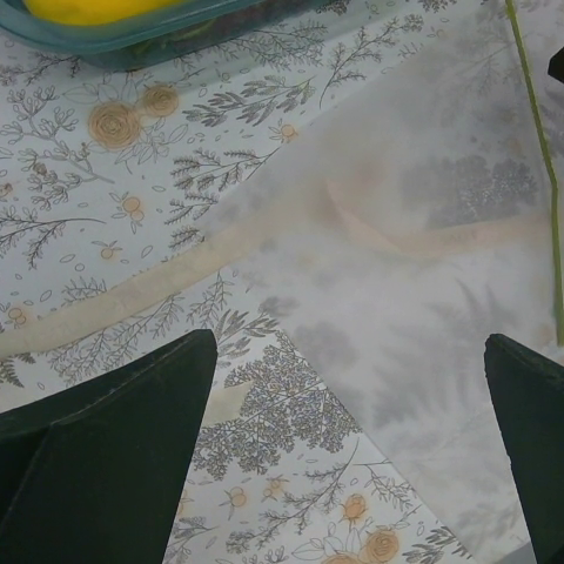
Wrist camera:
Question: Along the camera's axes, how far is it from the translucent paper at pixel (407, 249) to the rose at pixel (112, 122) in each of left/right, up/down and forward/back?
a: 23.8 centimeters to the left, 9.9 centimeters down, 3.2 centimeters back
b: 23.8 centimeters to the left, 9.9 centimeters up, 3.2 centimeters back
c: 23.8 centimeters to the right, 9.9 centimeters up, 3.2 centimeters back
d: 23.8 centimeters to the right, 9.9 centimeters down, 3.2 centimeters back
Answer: b

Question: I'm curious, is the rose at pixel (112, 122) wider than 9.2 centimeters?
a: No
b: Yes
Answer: a

